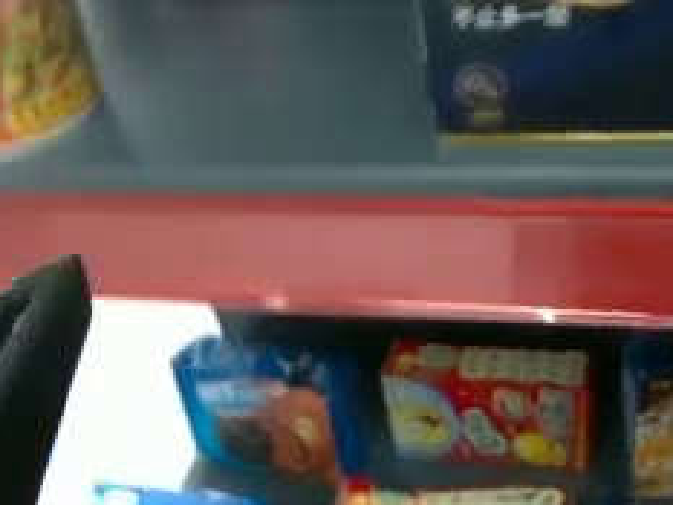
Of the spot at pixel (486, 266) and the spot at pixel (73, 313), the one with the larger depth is the spot at pixel (486, 266).
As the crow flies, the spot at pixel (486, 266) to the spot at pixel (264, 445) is 43.5 centimetres.
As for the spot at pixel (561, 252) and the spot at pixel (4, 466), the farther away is the spot at pixel (561, 252).
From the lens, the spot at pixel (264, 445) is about 71.7 centimetres away.
